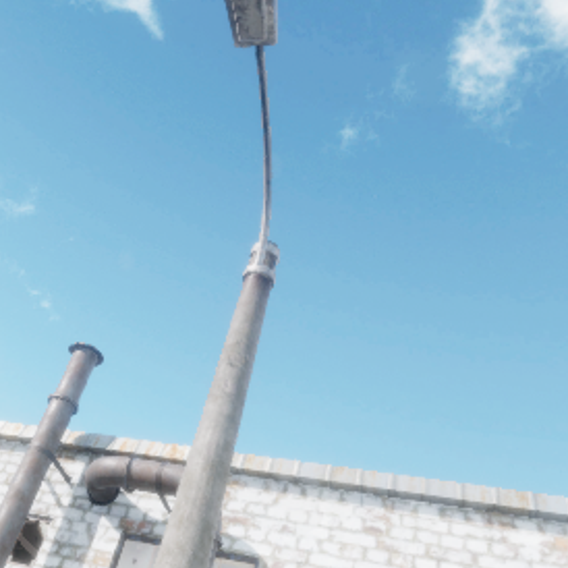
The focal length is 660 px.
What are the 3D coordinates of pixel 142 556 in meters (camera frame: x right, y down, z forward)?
(-4.34, 8.04, 19.94)

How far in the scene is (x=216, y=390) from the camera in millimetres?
5054

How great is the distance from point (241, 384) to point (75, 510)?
10707 mm

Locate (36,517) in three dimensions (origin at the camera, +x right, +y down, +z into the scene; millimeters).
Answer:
(-5439, 5075, 14215)

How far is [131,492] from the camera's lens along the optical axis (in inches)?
528

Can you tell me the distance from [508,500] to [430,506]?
4.50 feet

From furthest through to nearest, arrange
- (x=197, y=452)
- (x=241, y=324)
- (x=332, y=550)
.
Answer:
(x=332, y=550), (x=241, y=324), (x=197, y=452)

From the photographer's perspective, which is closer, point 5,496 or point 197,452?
point 197,452

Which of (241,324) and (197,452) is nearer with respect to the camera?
(197,452)

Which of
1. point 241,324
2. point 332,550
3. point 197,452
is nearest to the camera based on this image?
point 197,452

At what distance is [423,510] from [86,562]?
21.8 feet

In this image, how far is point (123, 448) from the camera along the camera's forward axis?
14671mm

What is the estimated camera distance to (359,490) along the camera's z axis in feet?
44.8

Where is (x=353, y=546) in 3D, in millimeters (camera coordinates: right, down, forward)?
(1135, 4822, 13053)

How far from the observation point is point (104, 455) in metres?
14.9

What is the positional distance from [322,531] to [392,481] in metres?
1.64

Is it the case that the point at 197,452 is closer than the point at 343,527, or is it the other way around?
the point at 197,452

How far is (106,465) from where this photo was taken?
43.8 ft

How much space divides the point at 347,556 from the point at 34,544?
10996mm

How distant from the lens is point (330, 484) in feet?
45.0

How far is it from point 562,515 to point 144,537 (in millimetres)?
7746

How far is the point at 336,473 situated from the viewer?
13.8m

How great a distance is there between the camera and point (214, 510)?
4.50 meters
